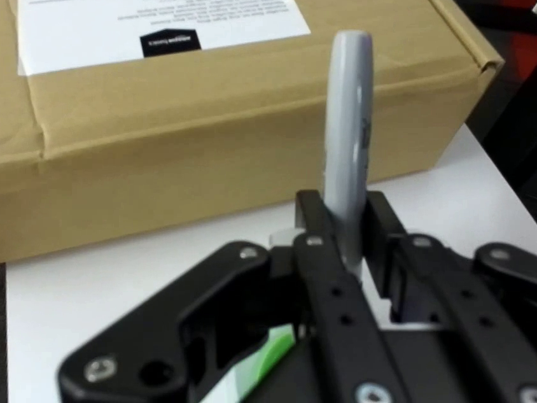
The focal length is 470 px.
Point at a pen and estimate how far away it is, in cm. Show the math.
Position in the image: (349, 98)
Opposite edges: (325, 152), (367, 155)
Span in the image = √((367 − 325)² + (155 − 152)²) = 42 px
Physical span ≈ 1.4 cm
Distance from the camera = focal length × physical span / span in the image = 470 × 1.4 / 42 = 15.7 cm
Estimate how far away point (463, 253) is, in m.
0.264
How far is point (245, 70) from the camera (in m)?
0.216
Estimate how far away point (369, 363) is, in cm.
7.5
